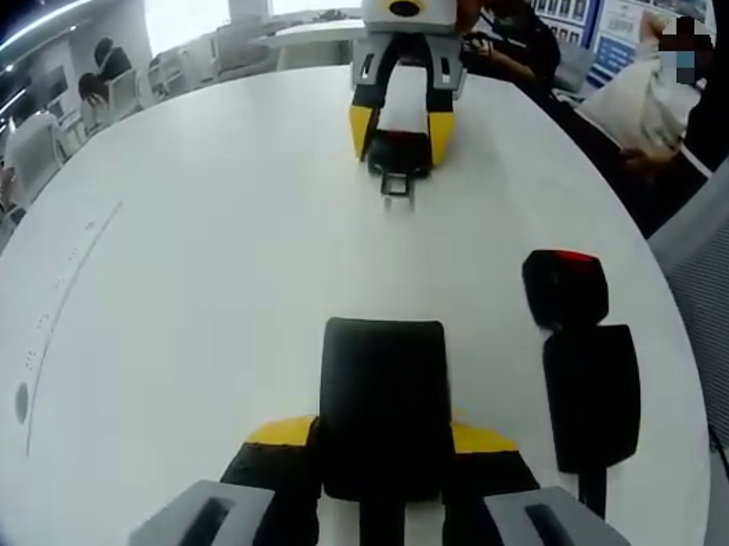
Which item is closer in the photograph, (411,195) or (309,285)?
(309,285)

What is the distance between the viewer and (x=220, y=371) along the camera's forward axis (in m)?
0.136

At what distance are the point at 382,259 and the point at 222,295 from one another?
4.02 inches

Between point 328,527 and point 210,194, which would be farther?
point 210,194

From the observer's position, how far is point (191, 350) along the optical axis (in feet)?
0.466

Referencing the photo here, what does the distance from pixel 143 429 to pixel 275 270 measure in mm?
129

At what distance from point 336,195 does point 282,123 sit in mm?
171

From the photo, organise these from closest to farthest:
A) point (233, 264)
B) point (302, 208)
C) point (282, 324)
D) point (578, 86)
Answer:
1. point (282, 324)
2. point (233, 264)
3. point (302, 208)
4. point (578, 86)

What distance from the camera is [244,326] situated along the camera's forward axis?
0.497 feet

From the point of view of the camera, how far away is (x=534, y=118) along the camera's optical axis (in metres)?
0.348

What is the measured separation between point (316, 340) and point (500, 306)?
0.346ft

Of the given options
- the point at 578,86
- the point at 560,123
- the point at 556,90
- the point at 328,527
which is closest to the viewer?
the point at 328,527

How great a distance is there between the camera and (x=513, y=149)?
0.272 m

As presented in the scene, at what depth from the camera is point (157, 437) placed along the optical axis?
11.0cm

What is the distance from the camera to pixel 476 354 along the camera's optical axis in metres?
0.139

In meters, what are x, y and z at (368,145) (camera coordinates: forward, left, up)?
(0.241, -0.003, 0.113)

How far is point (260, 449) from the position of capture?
0.079 metres

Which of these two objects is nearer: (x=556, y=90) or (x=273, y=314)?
(x=273, y=314)

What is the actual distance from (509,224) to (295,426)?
19.3cm

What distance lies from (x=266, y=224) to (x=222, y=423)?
0.136m

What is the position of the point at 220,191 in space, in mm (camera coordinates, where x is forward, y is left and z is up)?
(230, 128, 73)

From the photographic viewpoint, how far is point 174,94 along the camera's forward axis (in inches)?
99.04

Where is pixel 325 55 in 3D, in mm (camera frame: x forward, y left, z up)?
(1548, 273, 1453)
